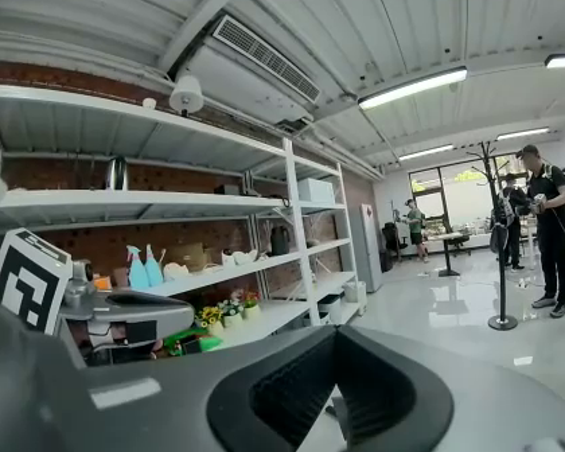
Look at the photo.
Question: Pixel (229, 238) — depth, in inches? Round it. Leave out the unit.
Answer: 72

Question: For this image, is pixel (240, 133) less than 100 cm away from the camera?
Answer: no

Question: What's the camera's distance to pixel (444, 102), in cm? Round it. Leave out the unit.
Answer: 210

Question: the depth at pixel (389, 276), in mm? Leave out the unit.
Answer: 3567

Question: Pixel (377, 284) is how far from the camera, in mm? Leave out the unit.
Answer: 2927

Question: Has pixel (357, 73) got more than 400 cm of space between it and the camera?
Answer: no

